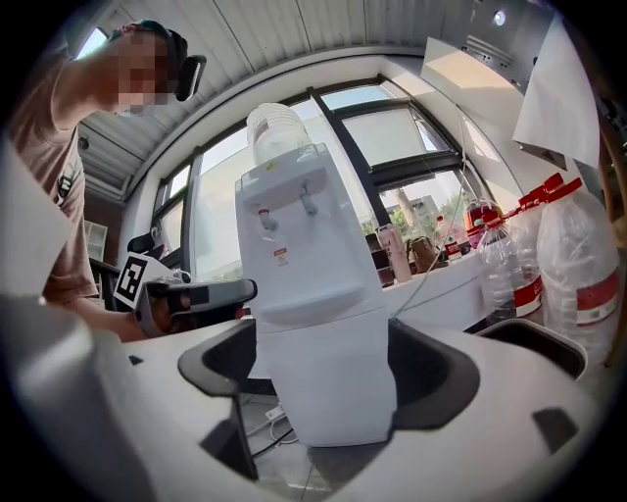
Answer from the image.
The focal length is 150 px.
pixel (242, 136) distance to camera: 135.2cm
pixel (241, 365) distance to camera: 8.0cm
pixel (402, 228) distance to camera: 96.8cm
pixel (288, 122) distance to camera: 46.3cm
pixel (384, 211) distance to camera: 79.3cm
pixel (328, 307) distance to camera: 27.4cm
